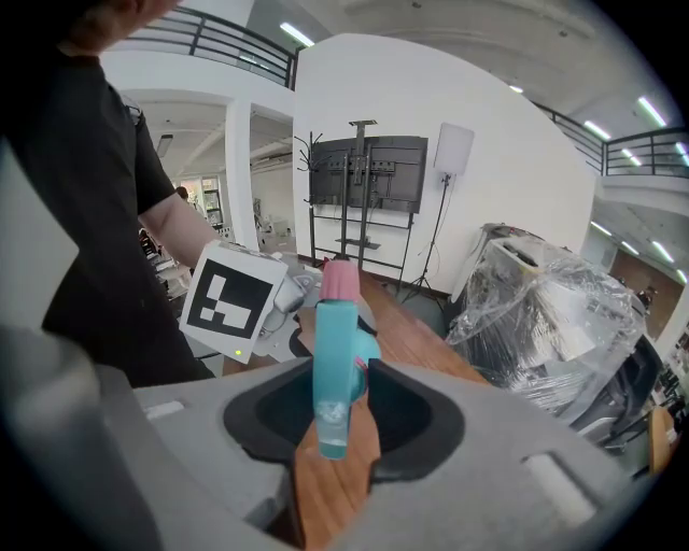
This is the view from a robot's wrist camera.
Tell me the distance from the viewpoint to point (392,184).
Around 1283 mm
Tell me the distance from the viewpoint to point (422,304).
Around 1617 mm
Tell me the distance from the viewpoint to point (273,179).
Around 3824 mm
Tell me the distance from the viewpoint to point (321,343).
Around 81 mm
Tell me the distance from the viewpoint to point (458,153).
Around 914 mm
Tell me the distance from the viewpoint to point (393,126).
Around 1142 mm
